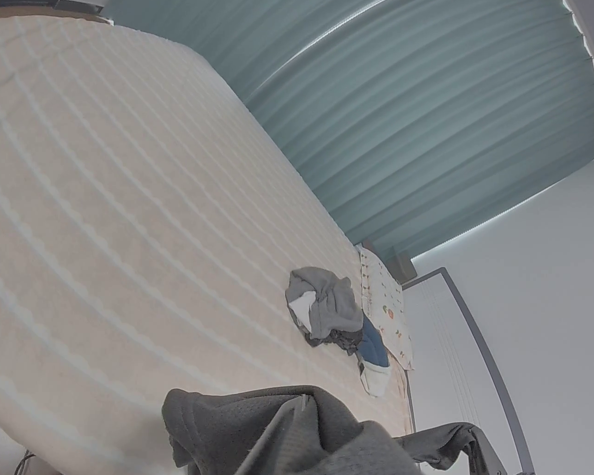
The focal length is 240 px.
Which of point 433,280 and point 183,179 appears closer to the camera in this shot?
point 183,179

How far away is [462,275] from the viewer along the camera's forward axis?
132.0 centimetres

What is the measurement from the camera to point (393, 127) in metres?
1.45

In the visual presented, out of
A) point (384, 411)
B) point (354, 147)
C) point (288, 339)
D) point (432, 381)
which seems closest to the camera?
point (288, 339)

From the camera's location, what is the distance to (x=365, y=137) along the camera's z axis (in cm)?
151.5

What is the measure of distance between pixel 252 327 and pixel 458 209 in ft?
5.86

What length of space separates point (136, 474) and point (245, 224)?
0.58 m

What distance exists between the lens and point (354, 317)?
643 millimetres

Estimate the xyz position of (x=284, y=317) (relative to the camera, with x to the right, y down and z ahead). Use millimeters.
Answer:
(-33, 196, 566)

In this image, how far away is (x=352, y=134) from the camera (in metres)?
1.52

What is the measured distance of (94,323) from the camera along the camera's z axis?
24.0cm

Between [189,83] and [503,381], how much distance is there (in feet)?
5.73

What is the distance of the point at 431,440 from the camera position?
0.558ft

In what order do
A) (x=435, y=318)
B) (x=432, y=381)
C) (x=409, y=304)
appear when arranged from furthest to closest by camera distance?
(x=409, y=304) > (x=435, y=318) > (x=432, y=381)

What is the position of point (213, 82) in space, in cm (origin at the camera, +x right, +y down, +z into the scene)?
(-41.1, -77.2, 107.8)

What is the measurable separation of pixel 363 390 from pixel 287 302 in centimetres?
41.1

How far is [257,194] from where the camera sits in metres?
0.81

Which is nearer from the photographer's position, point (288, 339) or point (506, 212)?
point (288, 339)

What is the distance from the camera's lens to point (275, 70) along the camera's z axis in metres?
1.42

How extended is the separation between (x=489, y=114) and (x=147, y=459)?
83.55 inches

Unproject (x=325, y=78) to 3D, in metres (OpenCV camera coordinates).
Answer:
(0.163, -1.010, 1.396)

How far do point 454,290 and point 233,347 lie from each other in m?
1.37

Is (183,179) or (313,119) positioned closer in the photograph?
(183,179)
